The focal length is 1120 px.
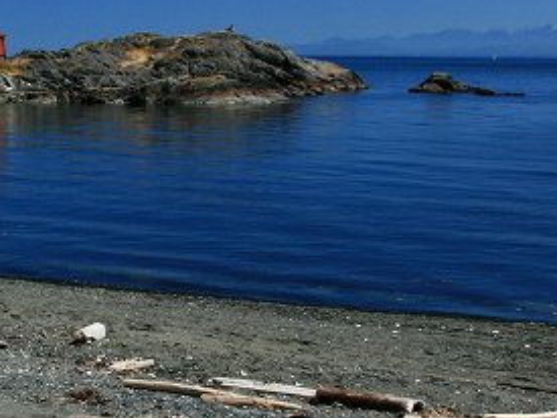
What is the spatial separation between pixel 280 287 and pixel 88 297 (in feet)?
14.0

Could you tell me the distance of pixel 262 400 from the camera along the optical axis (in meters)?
11.7

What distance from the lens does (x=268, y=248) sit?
2682 centimetres

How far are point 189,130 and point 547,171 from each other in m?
24.8

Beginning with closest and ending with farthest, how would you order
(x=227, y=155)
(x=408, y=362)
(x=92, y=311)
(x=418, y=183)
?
(x=408, y=362)
(x=92, y=311)
(x=418, y=183)
(x=227, y=155)

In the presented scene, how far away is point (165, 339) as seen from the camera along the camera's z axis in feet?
51.4

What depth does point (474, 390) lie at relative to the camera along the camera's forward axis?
44.2ft

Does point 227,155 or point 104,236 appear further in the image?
point 227,155

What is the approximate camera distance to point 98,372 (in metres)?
12.8

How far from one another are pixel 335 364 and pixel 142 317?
4396mm

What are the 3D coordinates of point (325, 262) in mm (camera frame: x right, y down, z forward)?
(1025, 1203, 25151)

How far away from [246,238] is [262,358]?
13.7m

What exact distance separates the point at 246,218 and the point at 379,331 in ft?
46.0

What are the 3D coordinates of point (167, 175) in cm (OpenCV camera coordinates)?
(-417, -124, 4203)

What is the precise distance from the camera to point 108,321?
17.2 meters

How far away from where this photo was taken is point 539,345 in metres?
17.4

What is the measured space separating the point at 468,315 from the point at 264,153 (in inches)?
1251

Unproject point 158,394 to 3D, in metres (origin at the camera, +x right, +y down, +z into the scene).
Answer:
(-1.27, 1.98, 11.85)

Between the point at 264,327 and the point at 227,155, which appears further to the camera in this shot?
the point at 227,155

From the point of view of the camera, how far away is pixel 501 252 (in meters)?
26.5

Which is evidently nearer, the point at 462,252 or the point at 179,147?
the point at 462,252

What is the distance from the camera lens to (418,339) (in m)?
17.4

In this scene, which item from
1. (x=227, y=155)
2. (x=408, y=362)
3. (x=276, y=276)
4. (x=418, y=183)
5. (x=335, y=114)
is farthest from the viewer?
(x=335, y=114)
